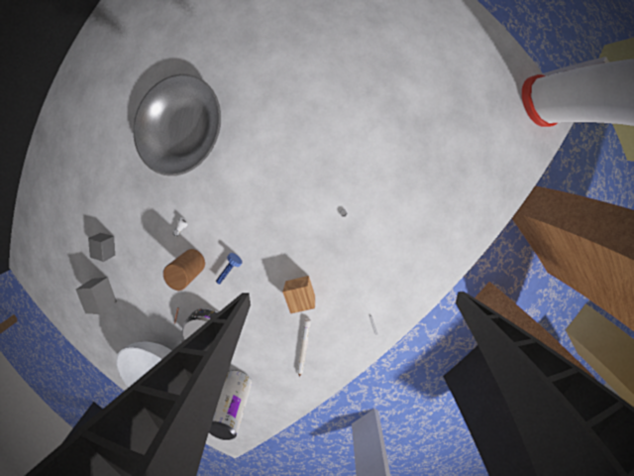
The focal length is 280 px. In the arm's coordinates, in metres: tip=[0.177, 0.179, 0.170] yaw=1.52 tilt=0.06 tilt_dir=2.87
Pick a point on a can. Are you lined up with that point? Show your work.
Can: pixel (231, 406)
Spot straight below the gripper: (334, 208)
Offset right in the image ≈ -0.162 m
Offset up in the image ≈ -0.302 m
Image right, in the arm's axes = (cos(yaw), sin(yaw)) = (cos(1.52), sin(1.52)) = (0.051, 0.999)
Image up, in the arm's axes = (-sin(yaw), cos(yaw)) = (-0.999, 0.051)
Move = offset right × image right + offset up × image up = -0.162 × (0.051, 0.999) + (-0.302) × (-0.999, 0.051) = (0.293, -0.177) m
Target = tip + move = (0.177, 0.179) + (0.293, -0.177) = (0.470, 0.002) m
Distance to move = √(0.293² + (-0.177)²) = 0.342 m
Lined up (within 0.02 m)? 0.342 ≥ 0.02, so no
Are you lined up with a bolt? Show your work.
Bolt: pixel (229, 267)
Spot straight below the gripper: (334, 208)
Offset right in the image ≈ -0.152 m
Offset up in the image ≈ -0.083 m
Image right, in the arm's axes = (cos(yaw), sin(yaw)) = (cos(1.52), sin(1.52)) = (0.051, 0.999)
Image up, in the arm's axes = (-sin(yaw), cos(yaw)) = (-0.999, 0.051)
Move = offset right × image right + offset up × image up = -0.152 × (0.051, 0.999) + (-0.083) × (-0.999, 0.051) = (0.075, -0.156) m
Target = tip + move = (0.177, 0.179) + (0.075, -0.156) = (0.252, 0.023) m
Distance to move = √(0.075² + (-0.156)²) = 0.173 m
Lined up (within 0.02 m)? 0.173 ≥ 0.02, so no
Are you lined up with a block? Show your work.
Block: pixel (299, 295)
Spot straight below the gripper: (334, 208)
Offset right in the image ≈ -0.047 m
Offset up in the image ≈ -0.115 m
Image right, in the arm's axes = (cos(yaw), sin(yaw)) = (cos(1.52), sin(1.52)) = (0.051, 0.999)
Image up, in the arm's axes = (-sin(yaw), cos(yaw)) = (-0.999, 0.051)
Move = offset right × image right + offset up × image up = -0.047 × (0.051, 0.999) + (-0.115) × (-0.999, 0.051) = (0.112, -0.053) m
Target = tip + move = (0.177, 0.179) + (0.112, -0.053) = (0.289, 0.126) m
Distance to move = √(0.112² + (-0.053)²) = 0.124 m
Lined up (within 0.02 m)? 0.124 ≥ 0.02, so no
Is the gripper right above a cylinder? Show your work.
Cylinder: pixel (183, 269)
Spot straight below the gripper: (334, 208)
Offset right in the image ≈ -0.202 m
Offset up in the image ≈ -0.068 m
Image right, in the arm's axes = (cos(yaw), sin(yaw)) = (cos(1.52), sin(1.52)) = (0.051, 0.999)
Image up, in the arm's axes = (-sin(yaw), cos(yaw)) = (-0.999, 0.051)
Move = offset right × image right + offset up × image up = -0.202 × (0.051, 0.999) + (-0.068) × (-0.999, 0.051) = (0.058, -0.205) m
Target = tip + move = (0.177, 0.179) + (0.058, -0.205) = (0.235, -0.026) m
Distance to move = √(0.058² + (-0.205)²) = 0.213 m
Lined up (within 0.02 m)? 0.213 ≥ 0.02, so no
